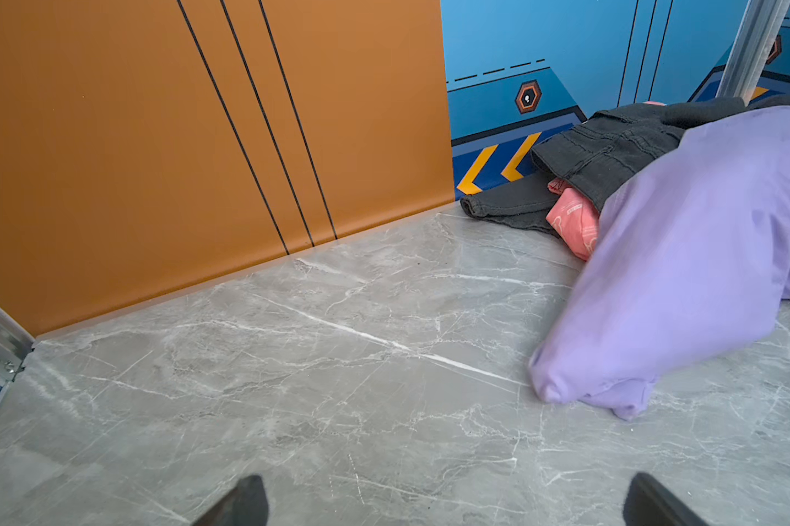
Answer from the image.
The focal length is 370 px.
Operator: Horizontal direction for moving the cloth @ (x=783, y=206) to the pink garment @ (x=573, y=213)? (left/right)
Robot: left
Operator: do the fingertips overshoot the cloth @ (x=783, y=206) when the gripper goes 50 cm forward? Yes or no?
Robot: yes
